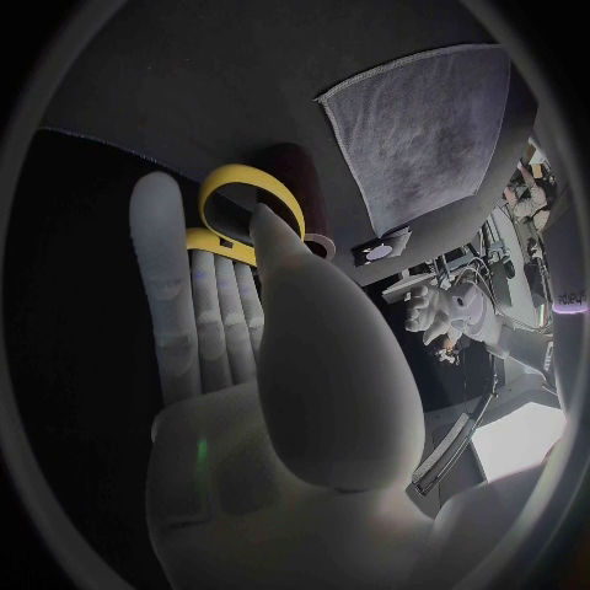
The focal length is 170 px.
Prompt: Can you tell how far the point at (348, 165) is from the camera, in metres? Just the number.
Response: 0.196

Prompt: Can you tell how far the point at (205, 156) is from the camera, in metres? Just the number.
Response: 0.152

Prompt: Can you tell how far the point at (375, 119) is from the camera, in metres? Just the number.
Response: 0.136

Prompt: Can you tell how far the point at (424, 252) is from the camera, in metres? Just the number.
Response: 0.522

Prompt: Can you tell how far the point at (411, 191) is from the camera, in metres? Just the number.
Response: 0.241

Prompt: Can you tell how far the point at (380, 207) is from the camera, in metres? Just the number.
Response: 0.283

